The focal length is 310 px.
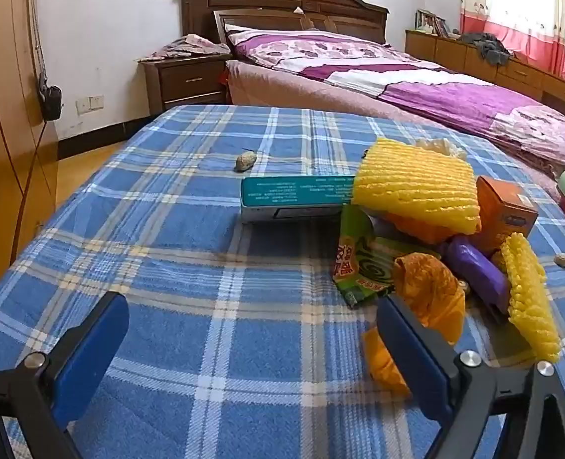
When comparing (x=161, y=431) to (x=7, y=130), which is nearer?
(x=161, y=431)

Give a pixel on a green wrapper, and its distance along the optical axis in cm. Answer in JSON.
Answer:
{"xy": [358, 262], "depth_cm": 19.6}

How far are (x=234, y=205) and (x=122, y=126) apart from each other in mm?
1849

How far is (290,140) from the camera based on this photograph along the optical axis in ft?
1.168

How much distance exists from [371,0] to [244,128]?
118.27 inches

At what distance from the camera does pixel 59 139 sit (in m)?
1.471

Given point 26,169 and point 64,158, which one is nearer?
point 26,169

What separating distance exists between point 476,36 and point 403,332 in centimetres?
356.8

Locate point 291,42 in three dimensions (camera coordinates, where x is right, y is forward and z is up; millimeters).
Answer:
(77, 1658, 1163)

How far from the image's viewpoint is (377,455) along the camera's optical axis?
3.98 inches

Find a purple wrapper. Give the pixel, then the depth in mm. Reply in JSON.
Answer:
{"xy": [478, 267], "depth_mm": 165}

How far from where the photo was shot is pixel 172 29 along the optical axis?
5.052ft

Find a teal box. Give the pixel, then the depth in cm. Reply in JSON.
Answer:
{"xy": [293, 197], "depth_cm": 18.4}

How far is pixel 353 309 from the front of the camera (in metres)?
0.168

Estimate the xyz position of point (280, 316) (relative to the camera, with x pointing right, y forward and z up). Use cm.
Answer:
(-0.1, 16.2, -4.7)

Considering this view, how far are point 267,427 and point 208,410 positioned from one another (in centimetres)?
2.7

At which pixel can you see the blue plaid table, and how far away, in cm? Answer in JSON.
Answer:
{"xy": [183, 276], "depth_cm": 17.9}

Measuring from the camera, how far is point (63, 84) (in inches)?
51.52

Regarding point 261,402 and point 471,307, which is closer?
point 261,402

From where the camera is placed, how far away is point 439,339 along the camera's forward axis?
0.078 meters

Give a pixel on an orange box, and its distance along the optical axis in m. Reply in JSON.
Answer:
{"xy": [507, 213], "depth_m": 0.177}

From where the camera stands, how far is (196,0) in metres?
1.489
